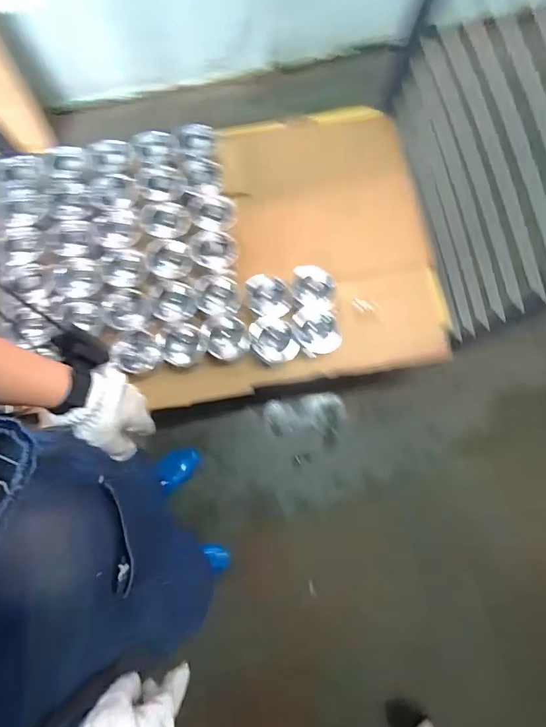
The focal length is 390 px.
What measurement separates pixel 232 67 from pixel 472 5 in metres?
0.92

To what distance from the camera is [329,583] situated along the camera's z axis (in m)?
1.40

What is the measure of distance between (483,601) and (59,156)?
68.09 inches

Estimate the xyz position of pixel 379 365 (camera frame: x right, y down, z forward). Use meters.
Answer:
(0.252, -0.002, 0.933)

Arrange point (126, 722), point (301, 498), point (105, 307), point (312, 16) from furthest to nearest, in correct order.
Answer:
1. point (312, 16)
2. point (301, 498)
3. point (105, 307)
4. point (126, 722)

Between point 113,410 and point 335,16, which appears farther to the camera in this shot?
point 335,16

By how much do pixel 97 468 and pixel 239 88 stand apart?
1.47 m

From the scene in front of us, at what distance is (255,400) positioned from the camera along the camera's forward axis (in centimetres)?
123.8

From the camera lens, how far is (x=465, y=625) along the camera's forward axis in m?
1.23

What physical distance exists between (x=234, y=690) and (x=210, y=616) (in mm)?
211

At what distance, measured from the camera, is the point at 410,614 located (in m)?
1.29

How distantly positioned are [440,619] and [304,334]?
3.388ft

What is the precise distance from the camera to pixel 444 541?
4.460 feet

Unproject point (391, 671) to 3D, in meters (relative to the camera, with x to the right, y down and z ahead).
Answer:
(0.341, 0.883, 1.192)

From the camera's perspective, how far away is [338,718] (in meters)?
1.14

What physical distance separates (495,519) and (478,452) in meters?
0.22

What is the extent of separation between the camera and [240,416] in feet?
4.00

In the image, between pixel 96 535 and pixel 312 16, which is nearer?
pixel 96 535

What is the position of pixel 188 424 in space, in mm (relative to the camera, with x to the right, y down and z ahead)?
(-255, 175, 1190)

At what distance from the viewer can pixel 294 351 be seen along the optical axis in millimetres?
847

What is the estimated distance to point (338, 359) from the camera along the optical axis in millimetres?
940

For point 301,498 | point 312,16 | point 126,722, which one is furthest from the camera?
point 312,16

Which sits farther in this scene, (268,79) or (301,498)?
(268,79)
